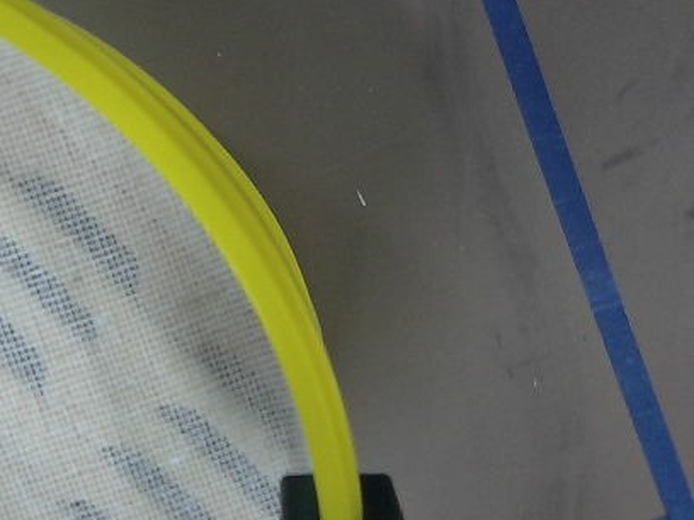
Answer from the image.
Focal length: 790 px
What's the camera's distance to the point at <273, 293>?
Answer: 12.8 cm.
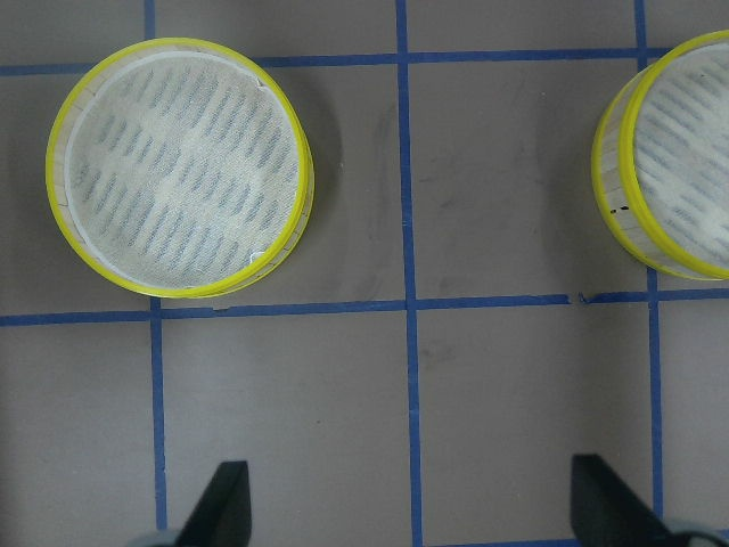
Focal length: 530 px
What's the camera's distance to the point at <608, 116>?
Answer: 49.3 cm.
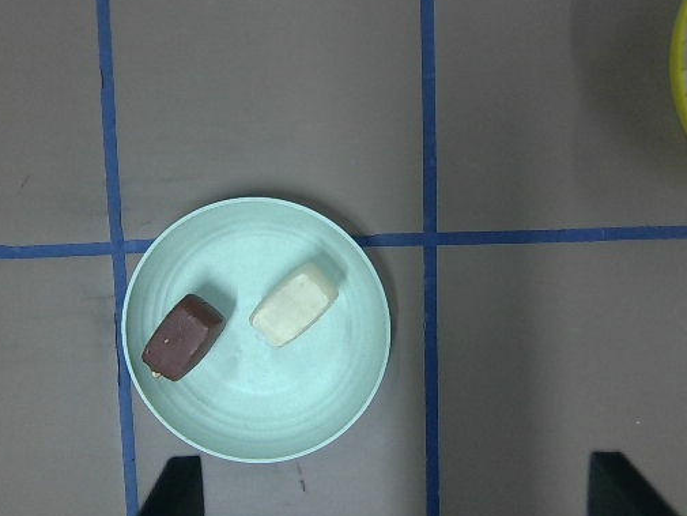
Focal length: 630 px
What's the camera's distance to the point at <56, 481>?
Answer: 51.7 cm.
